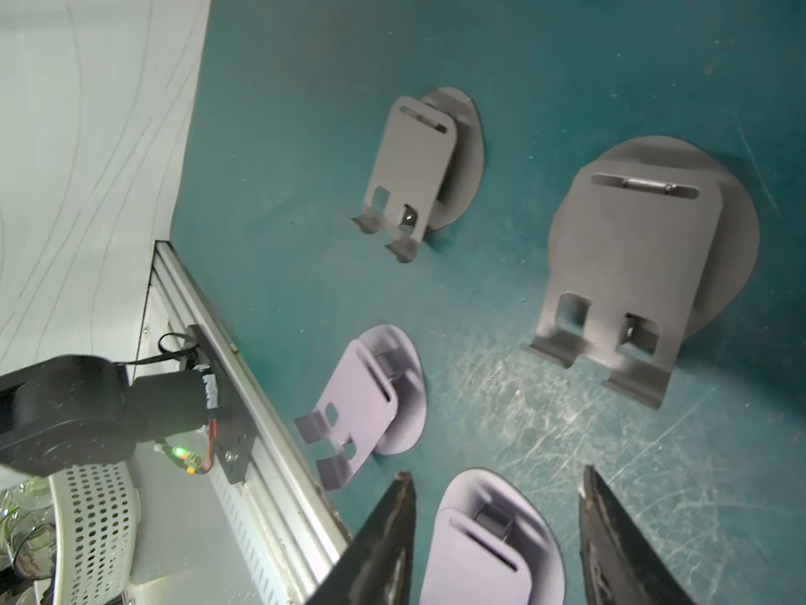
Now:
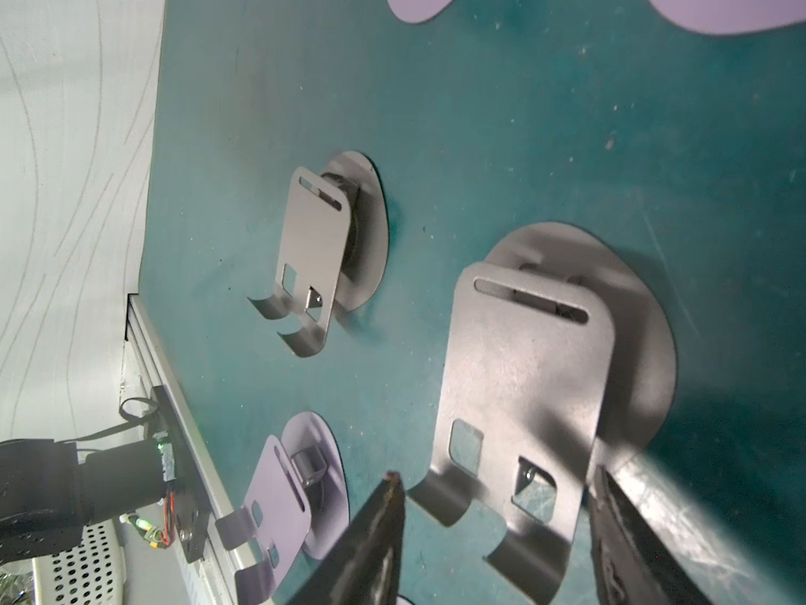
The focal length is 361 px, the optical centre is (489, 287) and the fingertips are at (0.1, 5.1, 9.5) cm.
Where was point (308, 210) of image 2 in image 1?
[408, 136]
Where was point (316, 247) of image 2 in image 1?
[415, 168]
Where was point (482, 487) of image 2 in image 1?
[587, 344]
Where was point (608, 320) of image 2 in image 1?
[718, 193]
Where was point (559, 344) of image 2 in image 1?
[669, 218]
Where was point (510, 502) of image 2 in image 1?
[615, 350]
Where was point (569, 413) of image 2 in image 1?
[675, 272]
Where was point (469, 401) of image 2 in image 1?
[577, 276]
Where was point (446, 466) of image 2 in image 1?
[553, 331]
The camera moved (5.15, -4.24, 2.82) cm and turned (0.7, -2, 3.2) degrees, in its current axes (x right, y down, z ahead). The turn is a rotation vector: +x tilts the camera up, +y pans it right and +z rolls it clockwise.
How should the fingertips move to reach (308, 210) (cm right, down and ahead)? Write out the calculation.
In image 1: (408, 136)
Lens distortion: small
Without the rotation = (408, 136) rotated by (-0.7, 2, -3.2) degrees = (413, 147)
Disparity in x = 413 - 308 = 105 px
Pixels from centre = 413 - 489 = -76 px
Depth = (focal length * move right - pixels from centre * move ahead) / disparity = (361 * 5.15 - (-76) * 2.82) / 105 = (1859.15 - (-214.32)) / 105 = 2073.47 / 105 = 19.7 cm
Right of the camera ≈ -10.0 cm
Down from the camera ≈ -3.9 cm
From the fingertips = (right, down, depth) - fingertips = (-10.0, -3.9, 19.7) - (0.1, 5.1, 9.5) = (-10.1, -9.0, 10.2) cm
Between the fingers? no
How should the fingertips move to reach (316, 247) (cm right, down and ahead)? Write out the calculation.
In image 1: (415, 168)
Lens distortion: small
Without the rotation = (415, 168) rotated by (-0.7, 2, -3.2) degrees = (422, 178)
Disparity in x = 422 - 316 = 106 px
Pixels from centre = 422 - 489 = -67 px
Depth = (focal length * move right - pixels from centre * move ahead) / disparity = (361 * 5.15 - (-67) * 2.82) / 106 = (1859.15 - (-188.94)) / 106 = 2048.09 / 106 = 19.3 cm
Right of the camera = (x - centre x) * depth / focal length = (316 - 489) * 19.3 / 361 = -9.2 cm
Down from the camera = (y - centre y) * depth / focal length = (247 - 287) * 19.3 / 361 = -2.1 cm
From the fingertips = (right, down, depth) - fingertips = (-9.2, -2.1, 19.3) - (0.1, 5.1, 9.5) = (-9.3, -7.2, 9.8) cm
Between the fingers? no
